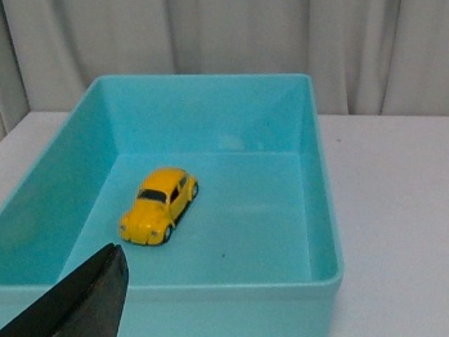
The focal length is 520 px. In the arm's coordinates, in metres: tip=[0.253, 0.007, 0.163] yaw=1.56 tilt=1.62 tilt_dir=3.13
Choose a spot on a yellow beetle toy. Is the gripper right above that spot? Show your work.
Yellow beetle toy: pixel (160, 205)
Where the gripper would land: below the image
Gap right in the image ≈ -0.109 m
Gap up in the image ≈ 0.301 m
Image right, in the arm's axes = (cos(yaw), sin(yaw)) = (cos(1.56), sin(1.56)) = (0.011, 1.000)
Image up, in the arm's axes = (-sin(yaw), cos(yaw)) = (-1.000, 0.011)
Move = gap right × image right + gap up × image up = -0.109 × (0.011, 1.000) + 0.301 × (-1.000, 0.011) = (-0.302, -0.106) m
Target = tip + move = (0.253, 0.007) + (-0.302, -0.106) = (-0.049, -0.099) m
Length of the move = √((-0.302)² + (-0.106)²) = 0.320 m
Lined up (within 0.02 m)? 0.320 ≥ 0.02, so no
